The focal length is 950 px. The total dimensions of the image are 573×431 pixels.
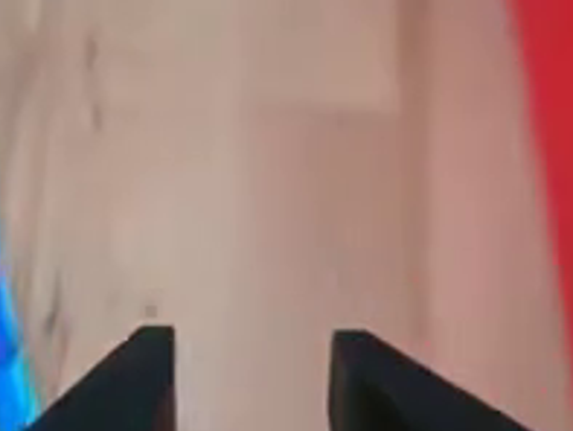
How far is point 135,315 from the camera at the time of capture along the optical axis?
0.212m

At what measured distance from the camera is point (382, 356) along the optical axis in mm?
98

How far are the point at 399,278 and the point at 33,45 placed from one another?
10.6cm

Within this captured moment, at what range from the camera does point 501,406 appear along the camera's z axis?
22.2 centimetres

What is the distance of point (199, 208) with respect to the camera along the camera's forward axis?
0.224 metres

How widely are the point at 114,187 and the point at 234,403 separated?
0.188 ft

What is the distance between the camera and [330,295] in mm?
223

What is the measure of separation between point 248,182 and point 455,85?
62 mm

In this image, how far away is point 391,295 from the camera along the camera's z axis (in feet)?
0.742

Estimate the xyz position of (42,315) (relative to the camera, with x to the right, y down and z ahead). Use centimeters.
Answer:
(-5.5, 2.2, 20.7)

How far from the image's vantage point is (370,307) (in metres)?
0.224

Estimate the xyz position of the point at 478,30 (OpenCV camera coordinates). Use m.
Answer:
(0.050, -0.049, 0.258)

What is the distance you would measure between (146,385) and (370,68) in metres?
0.173

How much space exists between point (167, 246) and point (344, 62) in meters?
0.068

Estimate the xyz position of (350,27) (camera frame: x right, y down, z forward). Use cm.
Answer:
(1.6, -4.9, 25.0)

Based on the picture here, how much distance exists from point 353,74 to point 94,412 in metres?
0.177

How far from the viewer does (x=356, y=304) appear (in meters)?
0.223

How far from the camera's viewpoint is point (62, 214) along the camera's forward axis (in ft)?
0.710
